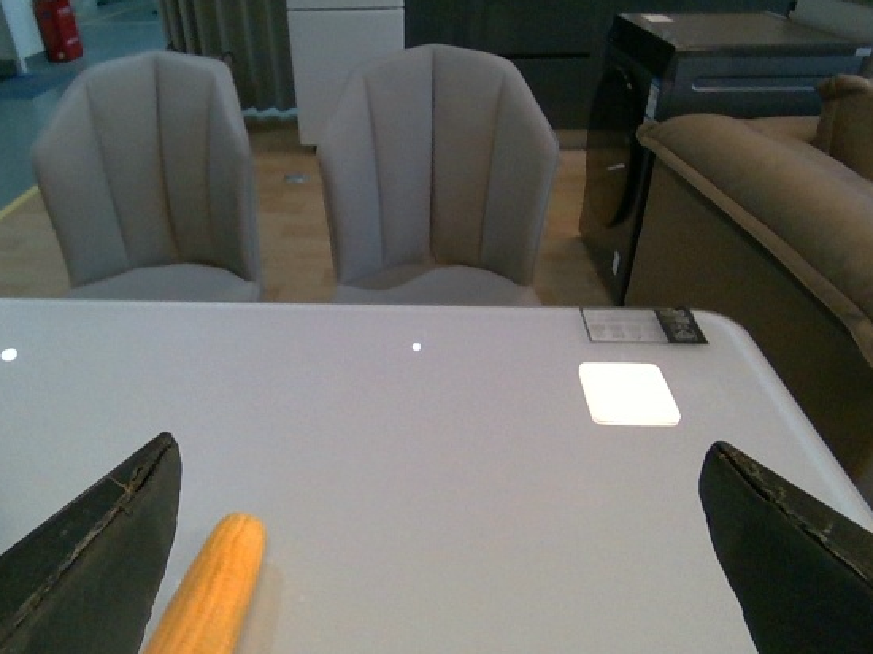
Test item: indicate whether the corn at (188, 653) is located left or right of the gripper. The corn lies to the gripper's left.
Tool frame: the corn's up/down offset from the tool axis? The gripper's vertical error to the corn, expressed in its own frame, is 0.282 m down.
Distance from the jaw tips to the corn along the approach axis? Measured along the approach axis, the fingertips are short of the corn by 0.142 m.
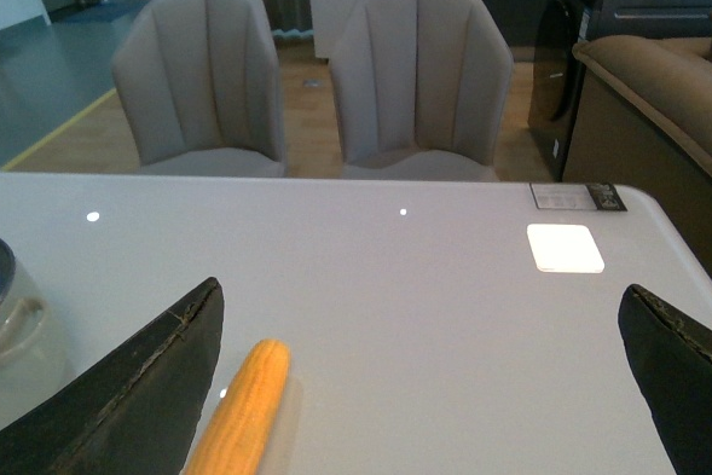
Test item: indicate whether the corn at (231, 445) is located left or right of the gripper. The corn lies to the gripper's left.
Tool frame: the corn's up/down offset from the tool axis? The gripper's vertical error to the corn, expressed in its own frame, is 0.282 m down.
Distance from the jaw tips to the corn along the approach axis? Measured along the approach axis, the fingertips are short of the corn by 0.142 m.
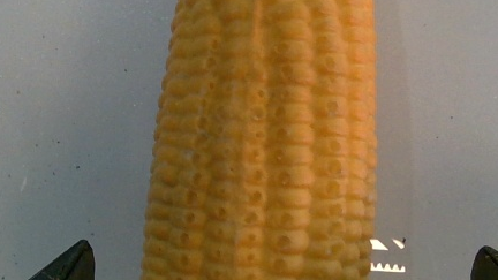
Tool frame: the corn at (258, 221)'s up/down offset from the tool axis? The gripper's vertical error to the corn, expressed in its own frame, is 0.020 m up.
